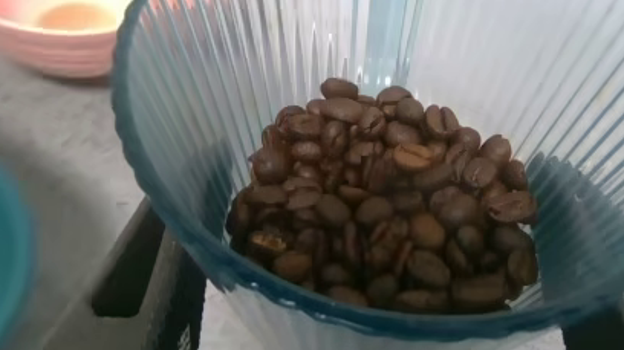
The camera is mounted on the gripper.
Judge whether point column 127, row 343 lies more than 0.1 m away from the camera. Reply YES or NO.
NO
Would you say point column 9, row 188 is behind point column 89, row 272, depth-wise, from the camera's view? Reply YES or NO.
NO
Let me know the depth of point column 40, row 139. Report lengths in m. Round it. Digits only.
0.32
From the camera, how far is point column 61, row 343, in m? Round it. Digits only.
0.07
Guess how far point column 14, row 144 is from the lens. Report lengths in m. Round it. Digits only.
0.31
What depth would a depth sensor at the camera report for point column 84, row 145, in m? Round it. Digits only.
0.32
